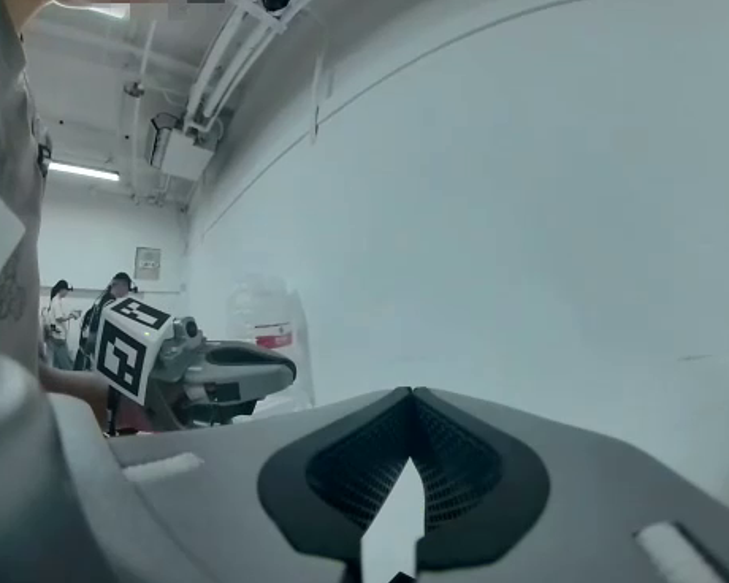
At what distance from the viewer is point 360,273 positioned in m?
0.814

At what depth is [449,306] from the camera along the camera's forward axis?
58.6 centimetres

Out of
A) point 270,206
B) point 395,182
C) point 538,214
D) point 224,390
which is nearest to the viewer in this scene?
point 224,390

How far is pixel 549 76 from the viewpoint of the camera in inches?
13.72

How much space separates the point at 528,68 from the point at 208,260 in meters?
3.019

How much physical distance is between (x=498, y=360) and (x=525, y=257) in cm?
25.0

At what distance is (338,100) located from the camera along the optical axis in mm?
946

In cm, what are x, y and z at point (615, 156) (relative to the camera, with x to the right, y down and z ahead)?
(50.6, -28.3, 27.8)

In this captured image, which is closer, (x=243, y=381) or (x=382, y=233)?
(x=243, y=381)

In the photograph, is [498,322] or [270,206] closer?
[498,322]

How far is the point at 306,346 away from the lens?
106.1 centimetres

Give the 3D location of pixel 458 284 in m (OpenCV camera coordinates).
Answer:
(0.234, -0.016, 0.565)

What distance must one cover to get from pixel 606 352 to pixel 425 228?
534mm

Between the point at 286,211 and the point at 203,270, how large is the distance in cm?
212.2

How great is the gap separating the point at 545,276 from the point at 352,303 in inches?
23.96

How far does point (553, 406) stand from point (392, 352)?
46.3cm

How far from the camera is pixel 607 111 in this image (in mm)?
269

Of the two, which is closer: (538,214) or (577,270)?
(577,270)

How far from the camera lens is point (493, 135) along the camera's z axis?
1.564ft

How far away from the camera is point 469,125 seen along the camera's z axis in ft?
1.710

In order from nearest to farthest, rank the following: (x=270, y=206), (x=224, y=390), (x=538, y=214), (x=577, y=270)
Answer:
1. (x=224, y=390)
2. (x=577, y=270)
3. (x=538, y=214)
4. (x=270, y=206)

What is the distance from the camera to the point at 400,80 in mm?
693

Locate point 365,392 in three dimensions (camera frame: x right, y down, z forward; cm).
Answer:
(-0.5, 34.8, 81.1)
